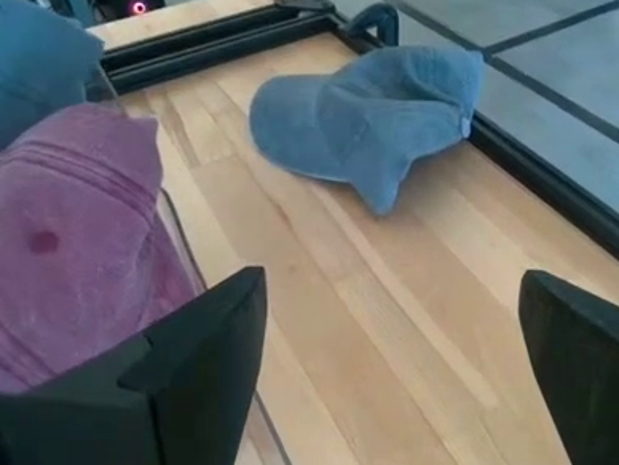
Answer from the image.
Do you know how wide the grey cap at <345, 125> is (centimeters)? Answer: Probably around 18.9 cm.
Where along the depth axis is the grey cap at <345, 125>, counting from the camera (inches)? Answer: Maybe 16.4 in.
